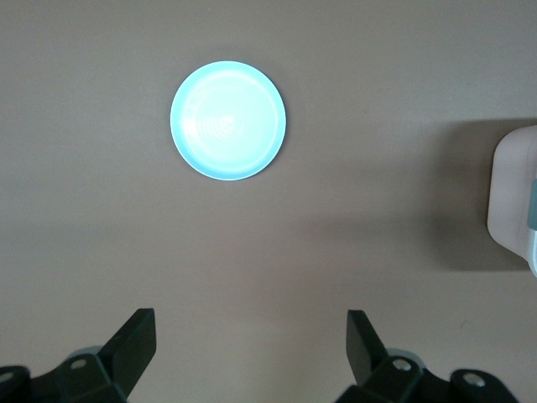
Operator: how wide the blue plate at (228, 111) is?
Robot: 7.2 inches
